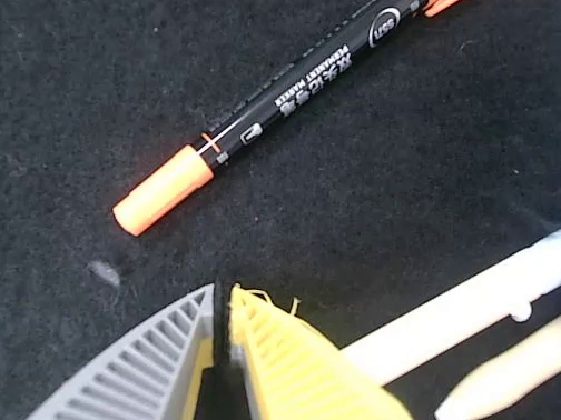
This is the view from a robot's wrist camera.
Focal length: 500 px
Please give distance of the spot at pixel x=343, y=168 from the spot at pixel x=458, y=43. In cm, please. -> 5.0 centimeters.
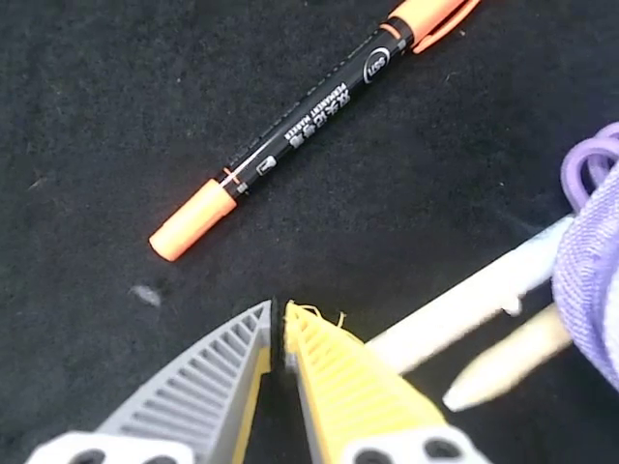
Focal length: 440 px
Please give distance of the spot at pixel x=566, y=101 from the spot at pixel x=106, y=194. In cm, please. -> 15.3 centimeters.
